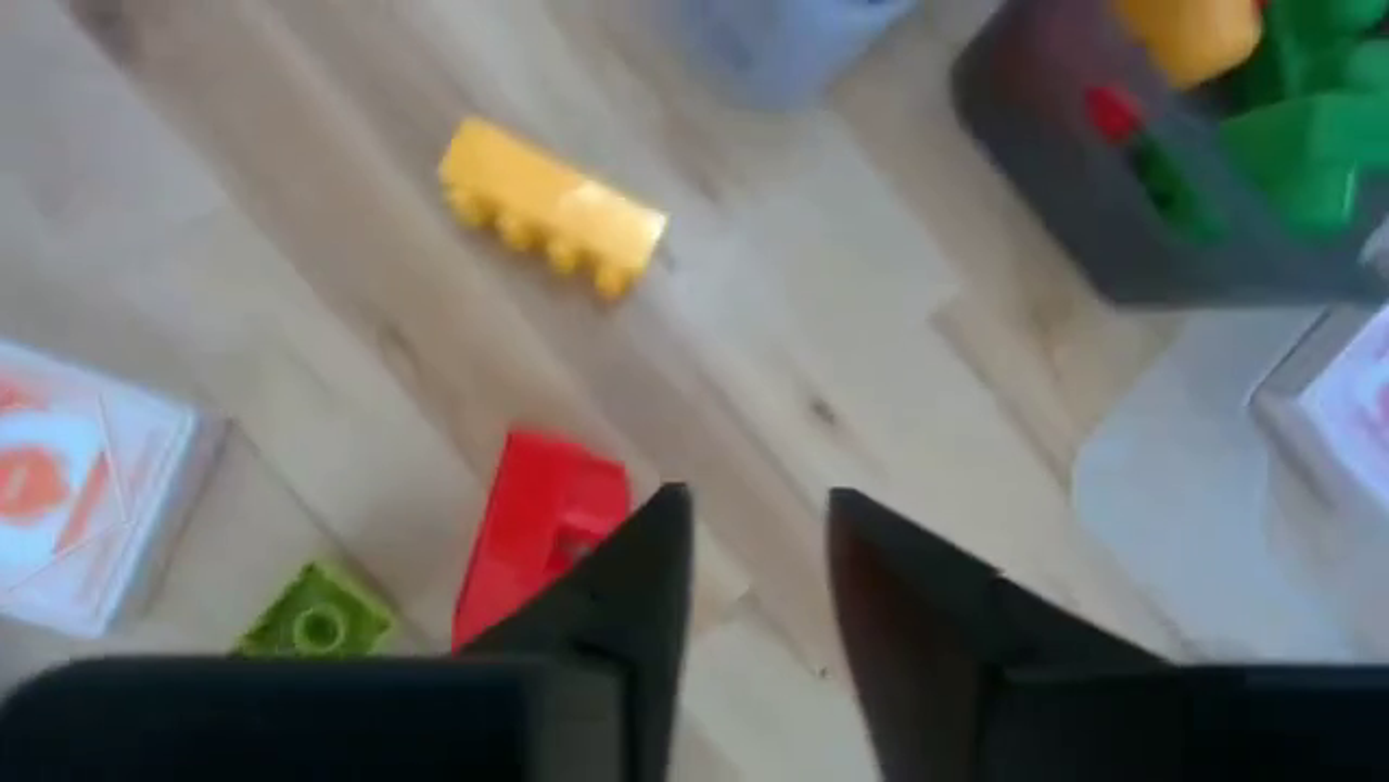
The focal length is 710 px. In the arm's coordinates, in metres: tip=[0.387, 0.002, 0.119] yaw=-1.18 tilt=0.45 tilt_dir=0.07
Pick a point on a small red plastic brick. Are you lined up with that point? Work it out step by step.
Small red plastic brick: pixel (561, 492)
Where the gripper would land: (669, 473)
Offset right in the picture ≈ -0.035 m
Offset up in the picture ≈ -0.003 m
Picture right, in the arm's axes = (cos(yaw), sin(yaw)) = (cos(-1.18), sin(-1.18)) = (0.381, -0.925)
Picture up, in the arm's axes = (-sin(yaw), cos(yaw)) = (0.925, 0.381)
Move = offset right · picture right + offset up · picture up = -0.035 · (0.381, -0.925) + (-0.003) · (0.925, 0.381) = (-0.016, 0.031) m
New position = tip + move = (0.387, 0.002) + (-0.016, 0.031) = (0.371, 0.033) m
Length of the move = √((-0.016)² + 0.031²) = 0.035 m
Lined up (within 0.02 m)? 0.035 ≥ 0.02, so no
